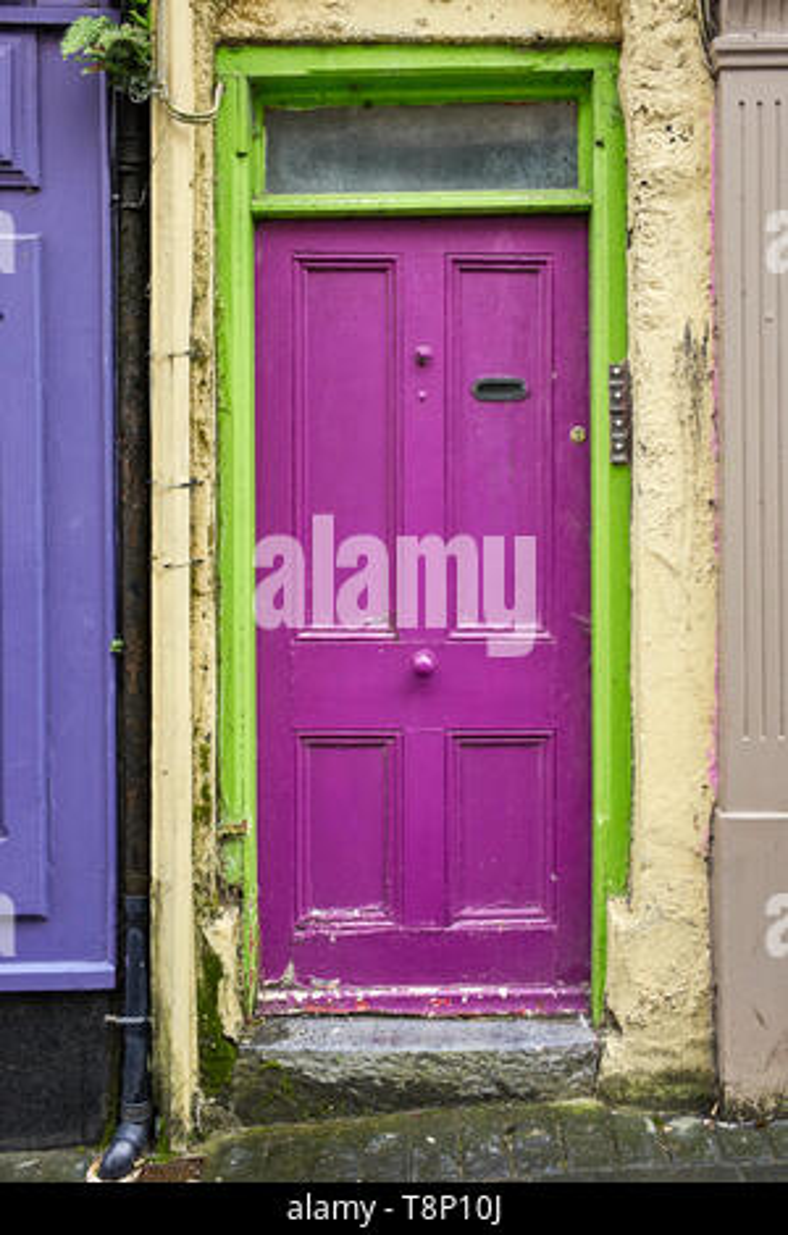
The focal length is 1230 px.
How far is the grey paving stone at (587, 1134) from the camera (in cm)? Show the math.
Opposite edges: (587, 1104), (587, 1171)
True span ≈ 20.3 cm
Apparent span = 1171 - 1104 = 67 px
Distance = focal length · true span / apparent span = 1230 · 20.3 / 67 = 372.7 cm
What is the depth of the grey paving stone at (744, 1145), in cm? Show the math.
Opposite edges: (718, 1145), (775, 1146)
True span ≈ 17.3 cm
Apparent span = √((775 - 718)² + (1146 - 1145)²) = 57 px
Distance = focal length · true span / apparent span = 1230 · 17.3 / 57 = 373.3 cm
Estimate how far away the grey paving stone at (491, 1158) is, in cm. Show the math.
Opposite edges: (464, 1156), (511, 1156)
True span ≈ 14.1 cm
Apparent span = 511 - 464 = 47 px
Distance = focal length · true span / apparent span = 1230 · 14.1 / 47 = 369.0 cm
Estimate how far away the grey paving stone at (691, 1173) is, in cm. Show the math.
Opposite edges: (623, 1174), (743, 1175)
True span ≈ 34.5 cm
Apparent span = √((743 - 623)² + (1175 - 1174)²) = 120 px
Distance = focal length · true span / apparent span = 1230 · 34.5 / 120 = 353.6 cm
